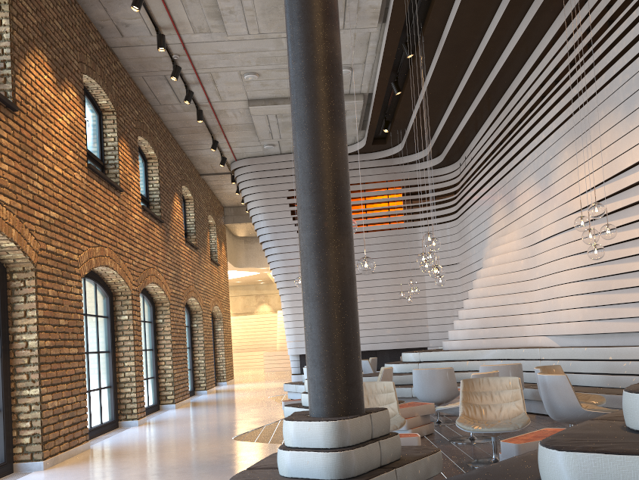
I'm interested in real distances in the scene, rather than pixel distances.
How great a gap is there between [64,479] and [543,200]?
749 cm

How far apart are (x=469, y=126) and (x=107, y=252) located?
775cm

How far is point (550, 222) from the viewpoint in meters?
9.72

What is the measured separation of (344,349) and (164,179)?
35.9 ft

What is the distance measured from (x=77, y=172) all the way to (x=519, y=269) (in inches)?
273

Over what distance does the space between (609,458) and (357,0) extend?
859 cm

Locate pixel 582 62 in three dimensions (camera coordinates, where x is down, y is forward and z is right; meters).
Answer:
(-2.23, 8.65, 3.33)

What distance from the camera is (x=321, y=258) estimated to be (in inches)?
173

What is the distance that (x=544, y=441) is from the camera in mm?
2722

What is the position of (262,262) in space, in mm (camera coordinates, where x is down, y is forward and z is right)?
(1029, 30327, -2570)

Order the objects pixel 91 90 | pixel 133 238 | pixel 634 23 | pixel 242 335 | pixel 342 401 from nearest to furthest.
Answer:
pixel 342 401, pixel 634 23, pixel 91 90, pixel 133 238, pixel 242 335

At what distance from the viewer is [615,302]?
27.1 ft

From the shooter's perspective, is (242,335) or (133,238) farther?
(242,335)

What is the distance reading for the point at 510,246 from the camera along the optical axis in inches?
450

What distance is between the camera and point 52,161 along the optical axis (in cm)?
821

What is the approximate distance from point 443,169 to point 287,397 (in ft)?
22.7

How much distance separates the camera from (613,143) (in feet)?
25.1

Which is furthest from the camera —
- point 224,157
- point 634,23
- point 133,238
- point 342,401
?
point 224,157

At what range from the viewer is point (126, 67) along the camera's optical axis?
11.9 meters

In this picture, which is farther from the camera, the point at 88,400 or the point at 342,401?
the point at 88,400

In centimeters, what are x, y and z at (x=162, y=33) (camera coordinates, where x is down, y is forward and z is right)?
(-319, 1080, -245)

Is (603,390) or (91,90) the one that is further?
(91,90)

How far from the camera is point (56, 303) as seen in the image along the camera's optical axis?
26.0 feet
